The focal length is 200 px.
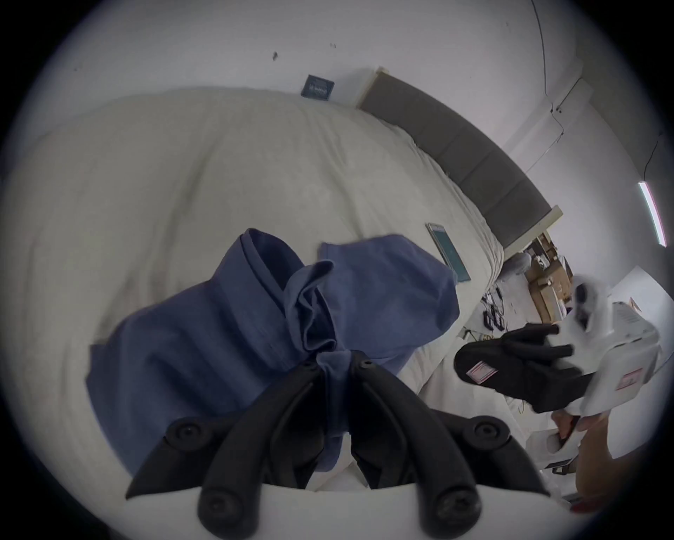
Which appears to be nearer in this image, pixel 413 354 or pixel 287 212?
pixel 413 354

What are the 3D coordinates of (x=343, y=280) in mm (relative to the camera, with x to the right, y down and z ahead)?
(8, 11, 230)

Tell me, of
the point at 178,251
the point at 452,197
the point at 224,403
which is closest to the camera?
the point at 224,403

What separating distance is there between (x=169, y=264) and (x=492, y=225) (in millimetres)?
927

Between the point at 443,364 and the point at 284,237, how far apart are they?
33.2 centimetres

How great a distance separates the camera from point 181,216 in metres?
0.179

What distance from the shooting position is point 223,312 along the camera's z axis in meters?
0.133

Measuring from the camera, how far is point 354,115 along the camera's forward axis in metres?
0.748

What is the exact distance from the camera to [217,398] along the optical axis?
111mm

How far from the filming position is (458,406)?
231 mm

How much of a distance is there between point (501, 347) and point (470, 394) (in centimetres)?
20.9

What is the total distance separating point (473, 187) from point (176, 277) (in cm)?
92.6

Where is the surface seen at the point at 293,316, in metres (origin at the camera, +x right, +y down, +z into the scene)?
(-0.024, 0.025, 0.104)

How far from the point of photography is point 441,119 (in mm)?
645

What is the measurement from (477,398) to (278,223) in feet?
1.321

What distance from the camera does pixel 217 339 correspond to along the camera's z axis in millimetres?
125

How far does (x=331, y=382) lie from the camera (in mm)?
83

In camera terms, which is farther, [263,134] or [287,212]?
[263,134]

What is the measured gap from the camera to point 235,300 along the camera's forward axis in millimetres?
128

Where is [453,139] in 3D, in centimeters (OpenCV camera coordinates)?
(49.6, -56.4, 63.9)

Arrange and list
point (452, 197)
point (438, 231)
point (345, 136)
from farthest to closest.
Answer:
point (452, 197), point (345, 136), point (438, 231)

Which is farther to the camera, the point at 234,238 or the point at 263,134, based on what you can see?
the point at 263,134

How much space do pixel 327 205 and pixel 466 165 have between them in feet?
2.370
